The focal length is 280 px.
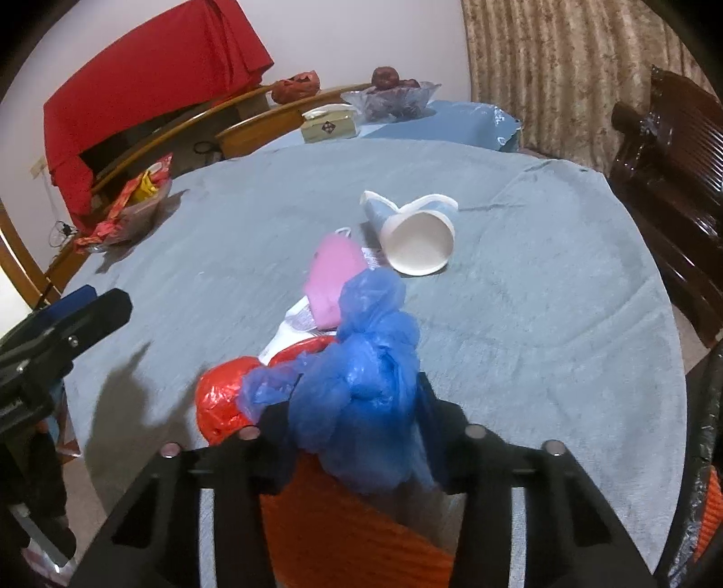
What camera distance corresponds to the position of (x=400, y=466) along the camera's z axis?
9.4 cm

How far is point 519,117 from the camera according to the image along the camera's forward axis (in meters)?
1.499

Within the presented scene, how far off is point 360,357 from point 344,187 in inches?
11.35

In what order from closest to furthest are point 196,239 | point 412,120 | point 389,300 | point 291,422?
point 291,422
point 389,300
point 196,239
point 412,120

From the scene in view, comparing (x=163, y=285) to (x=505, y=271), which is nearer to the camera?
(x=505, y=271)

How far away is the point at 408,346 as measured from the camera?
0.107 m

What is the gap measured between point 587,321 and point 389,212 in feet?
0.528

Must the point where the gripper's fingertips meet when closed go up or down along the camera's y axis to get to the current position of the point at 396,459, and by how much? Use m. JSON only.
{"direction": "down", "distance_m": 0.021}

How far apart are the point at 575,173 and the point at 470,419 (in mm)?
351

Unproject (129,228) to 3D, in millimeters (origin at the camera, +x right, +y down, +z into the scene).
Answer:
(-467, -161, 394)

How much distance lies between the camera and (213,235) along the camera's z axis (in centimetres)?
33.4

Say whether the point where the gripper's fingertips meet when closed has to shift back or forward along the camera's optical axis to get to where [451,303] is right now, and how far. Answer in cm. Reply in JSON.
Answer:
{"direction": "forward", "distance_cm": 5.0}

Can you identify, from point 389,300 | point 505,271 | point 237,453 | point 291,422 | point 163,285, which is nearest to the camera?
point 237,453

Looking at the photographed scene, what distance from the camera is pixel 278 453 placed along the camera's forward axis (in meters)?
0.072

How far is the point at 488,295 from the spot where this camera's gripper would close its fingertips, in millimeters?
108

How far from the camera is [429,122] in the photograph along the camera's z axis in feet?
1.733

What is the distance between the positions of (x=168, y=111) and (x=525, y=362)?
1539 millimetres

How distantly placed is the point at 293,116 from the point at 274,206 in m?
1.053

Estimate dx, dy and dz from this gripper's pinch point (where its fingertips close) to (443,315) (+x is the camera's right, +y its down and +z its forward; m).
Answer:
(0.051, -0.032, 0.046)

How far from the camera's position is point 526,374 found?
0.135m

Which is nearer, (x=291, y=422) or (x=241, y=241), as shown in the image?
(x=291, y=422)

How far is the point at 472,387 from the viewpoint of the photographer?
0.139m

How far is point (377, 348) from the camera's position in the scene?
10.2 centimetres

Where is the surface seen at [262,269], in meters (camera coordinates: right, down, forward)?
(-0.094, -0.037, 0.250)

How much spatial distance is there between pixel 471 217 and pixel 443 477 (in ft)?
0.764

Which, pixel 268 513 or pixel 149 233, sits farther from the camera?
pixel 149 233

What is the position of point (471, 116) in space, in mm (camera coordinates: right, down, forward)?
(286, -504, 557)
